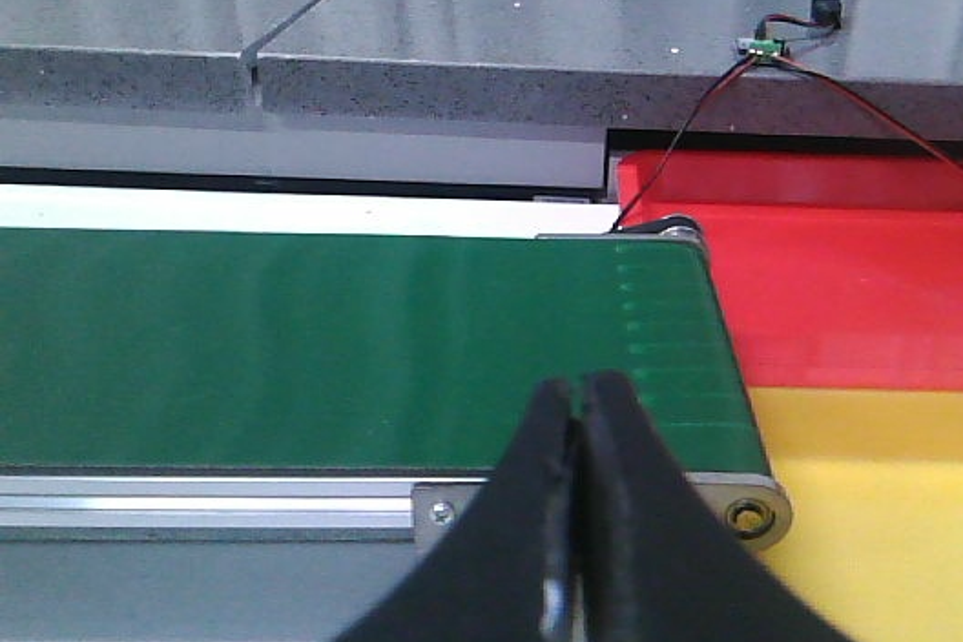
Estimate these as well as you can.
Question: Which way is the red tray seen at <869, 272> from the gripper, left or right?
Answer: Right for the red tray seen at <869, 272>.

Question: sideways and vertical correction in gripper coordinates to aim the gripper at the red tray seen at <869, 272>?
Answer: The gripper should go 162 mm to the right and 150 mm down.

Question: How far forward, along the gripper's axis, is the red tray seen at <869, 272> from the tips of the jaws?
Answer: Around 377 mm to go.

